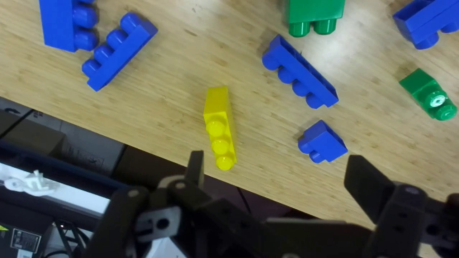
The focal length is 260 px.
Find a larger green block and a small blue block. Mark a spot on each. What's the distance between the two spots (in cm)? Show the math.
Larger green block: pixel (315, 11), depth ≈ 30.7 cm
Small blue block: pixel (324, 143), depth ≈ 42.9 cm
Gap across the image ≈ 17.0 cm
Depth gap = 42.9 - 30.7 = 12.2 cm
Distance = sqrt(gap across the image^2 + depth gap^2) = sqrt(17.0^2 + 12.2^2) = 20.9 cm
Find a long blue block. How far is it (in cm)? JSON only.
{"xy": [302, 73], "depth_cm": 35.4}
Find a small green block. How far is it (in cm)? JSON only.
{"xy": [422, 89], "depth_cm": 36.1}
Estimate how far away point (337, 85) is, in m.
0.400
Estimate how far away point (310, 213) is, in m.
0.596
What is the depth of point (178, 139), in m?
0.477
